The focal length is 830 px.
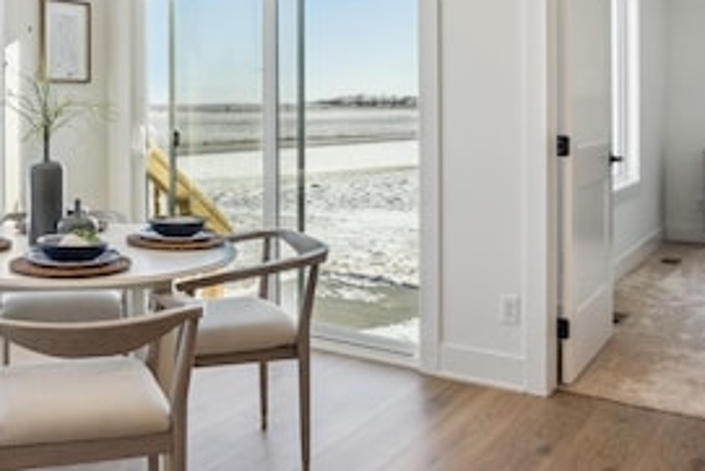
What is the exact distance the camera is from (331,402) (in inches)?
135

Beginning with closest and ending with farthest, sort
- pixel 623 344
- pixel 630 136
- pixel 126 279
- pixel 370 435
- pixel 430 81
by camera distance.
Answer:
1. pixel 126 279
2. pixel 370 435
3. pixel 430 81
4. pixel 623 344
5. pixel 630 136

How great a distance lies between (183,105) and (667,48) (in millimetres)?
4672

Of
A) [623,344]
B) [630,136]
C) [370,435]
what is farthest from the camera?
[630,136]

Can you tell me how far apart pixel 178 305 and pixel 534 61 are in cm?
203

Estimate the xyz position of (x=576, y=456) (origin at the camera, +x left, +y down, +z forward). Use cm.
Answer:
(-72, 72, 309)

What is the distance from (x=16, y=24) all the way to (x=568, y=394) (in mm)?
3098

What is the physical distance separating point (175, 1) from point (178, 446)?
3084 mm

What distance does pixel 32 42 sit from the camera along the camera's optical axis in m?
4.11

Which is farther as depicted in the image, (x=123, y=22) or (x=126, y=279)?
(x=123, y=22)

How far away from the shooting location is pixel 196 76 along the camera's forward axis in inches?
175

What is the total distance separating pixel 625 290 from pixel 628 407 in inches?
83.7

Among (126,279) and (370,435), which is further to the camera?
(370,435)

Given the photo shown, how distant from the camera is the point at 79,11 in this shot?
4350 millimetres

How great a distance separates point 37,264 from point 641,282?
4.55 meters

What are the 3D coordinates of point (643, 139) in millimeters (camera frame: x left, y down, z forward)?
(-2183, -779, 6853)

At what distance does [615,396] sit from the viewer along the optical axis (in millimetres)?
3694

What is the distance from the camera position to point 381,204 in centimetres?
407

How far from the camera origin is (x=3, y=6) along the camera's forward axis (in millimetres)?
3924

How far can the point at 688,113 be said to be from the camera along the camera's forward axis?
295 inches

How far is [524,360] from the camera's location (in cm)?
369

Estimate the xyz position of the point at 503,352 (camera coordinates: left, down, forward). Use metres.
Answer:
(-0.60, 0.46, 3.73)

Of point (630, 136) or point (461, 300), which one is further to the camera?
point (630, 136)
